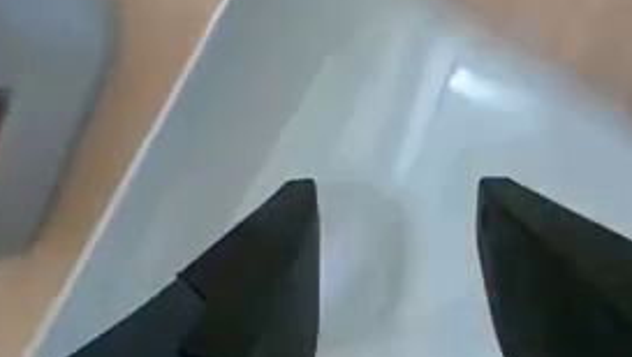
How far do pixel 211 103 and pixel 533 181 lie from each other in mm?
109

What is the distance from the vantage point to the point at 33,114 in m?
0.278

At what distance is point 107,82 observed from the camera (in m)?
0.304

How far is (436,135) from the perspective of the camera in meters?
0.260

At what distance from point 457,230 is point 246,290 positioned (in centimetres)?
19.7

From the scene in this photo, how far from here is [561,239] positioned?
8.4cm

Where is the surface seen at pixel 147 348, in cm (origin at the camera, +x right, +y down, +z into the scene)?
(-1.3, 1.3, 6.2)

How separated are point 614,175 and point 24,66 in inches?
7.96

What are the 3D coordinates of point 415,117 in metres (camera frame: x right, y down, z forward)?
(0.035, -0.022, 0.262)

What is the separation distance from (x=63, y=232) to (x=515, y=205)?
0.259 metres

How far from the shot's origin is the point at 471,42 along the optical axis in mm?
253

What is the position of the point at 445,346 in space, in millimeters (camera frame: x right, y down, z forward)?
(44, 57, 264)

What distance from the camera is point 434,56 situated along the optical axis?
0.257 m

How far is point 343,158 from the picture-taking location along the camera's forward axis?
27.2 centimetres

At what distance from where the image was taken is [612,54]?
9.42 inches

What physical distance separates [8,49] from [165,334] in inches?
8.33

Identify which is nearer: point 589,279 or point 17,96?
point 589,279

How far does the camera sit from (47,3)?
267 millimetres

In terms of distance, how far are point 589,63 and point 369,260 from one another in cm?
10.1
